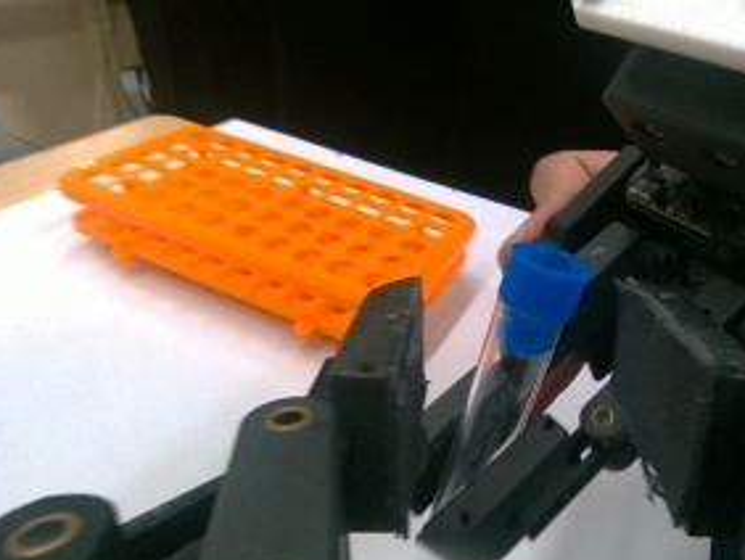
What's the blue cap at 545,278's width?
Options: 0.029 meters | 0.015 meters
0.015 meters
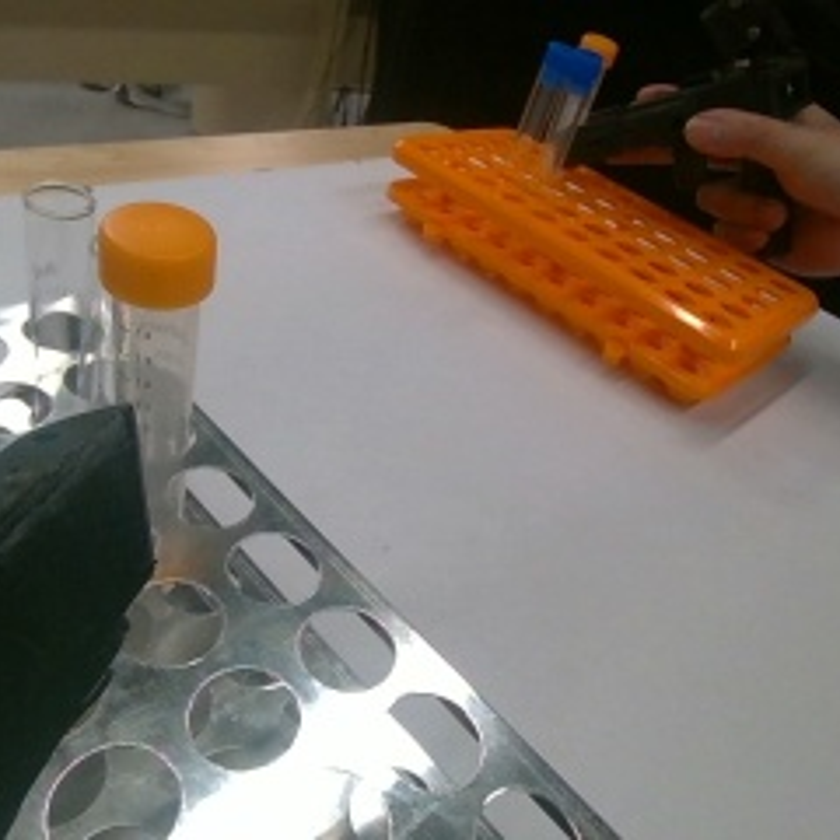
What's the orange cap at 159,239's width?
0.020 meters
